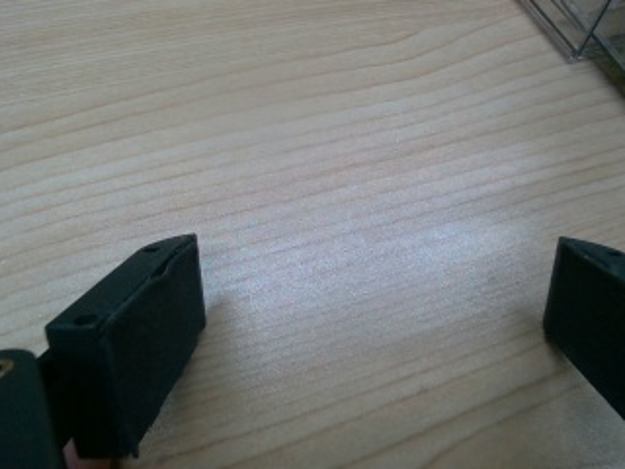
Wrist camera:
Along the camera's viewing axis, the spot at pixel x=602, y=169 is 5.4 in out.
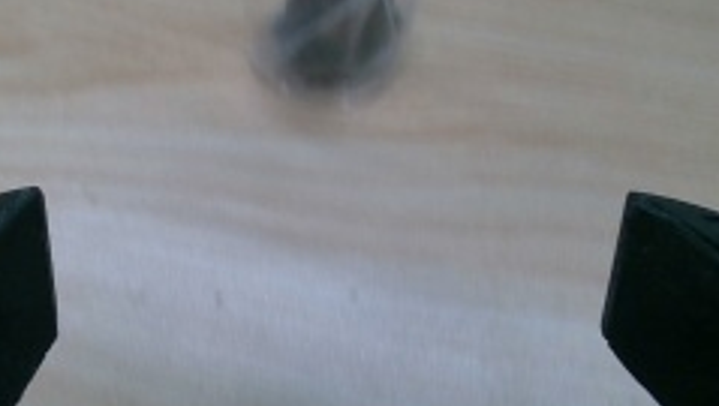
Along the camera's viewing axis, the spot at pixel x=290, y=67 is 7.7 in out.
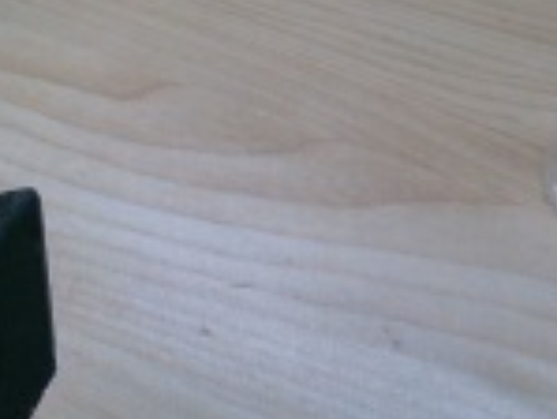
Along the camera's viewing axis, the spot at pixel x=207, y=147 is 9.4 in out.
